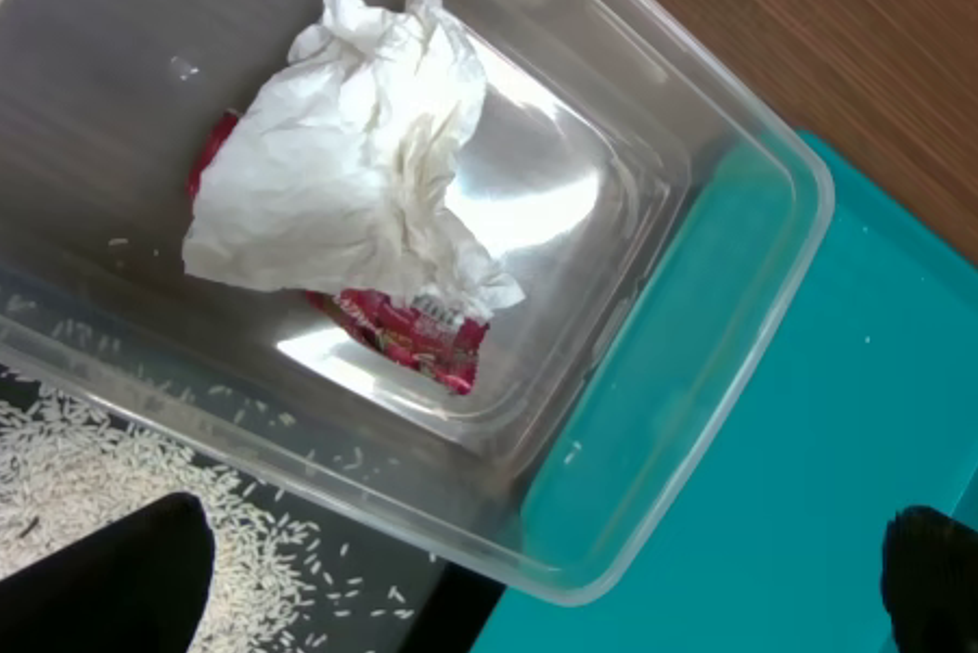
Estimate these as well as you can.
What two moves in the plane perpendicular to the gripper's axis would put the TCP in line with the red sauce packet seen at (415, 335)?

53mm to the left; 66mm down.

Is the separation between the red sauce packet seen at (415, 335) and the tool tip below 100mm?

No.

